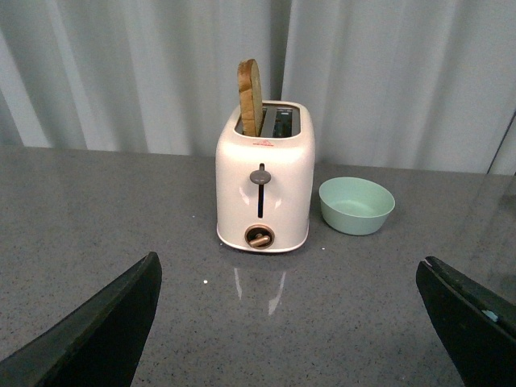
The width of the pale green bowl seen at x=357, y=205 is 11 centimetres.
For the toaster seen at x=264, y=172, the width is 12 centimetres.
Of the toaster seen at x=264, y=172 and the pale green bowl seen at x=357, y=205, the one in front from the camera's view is the toaster.
